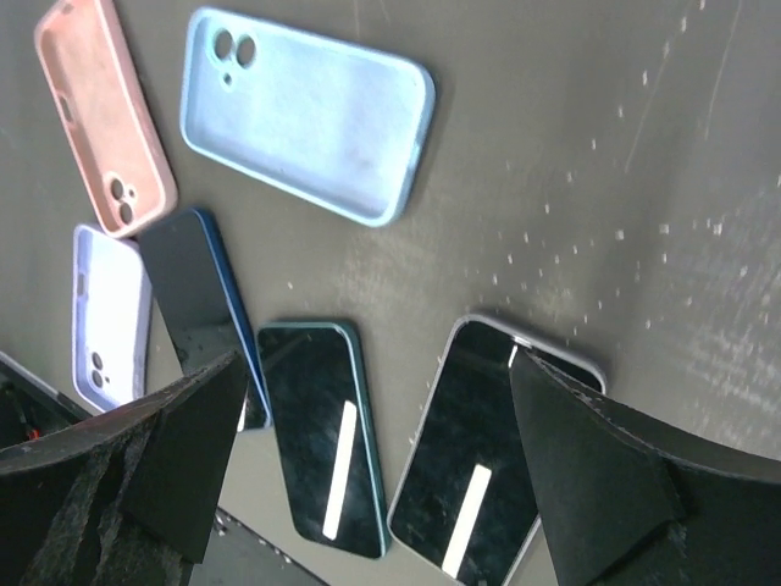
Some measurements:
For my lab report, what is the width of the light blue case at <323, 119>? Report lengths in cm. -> Probably around 7.7 centimeters.
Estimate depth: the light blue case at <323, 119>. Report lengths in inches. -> The depth is 9.6 inches.
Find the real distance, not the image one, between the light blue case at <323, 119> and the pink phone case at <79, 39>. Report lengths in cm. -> 20.7 centimeters or so.
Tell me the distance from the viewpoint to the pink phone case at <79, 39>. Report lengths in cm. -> 31.8 centimeters.
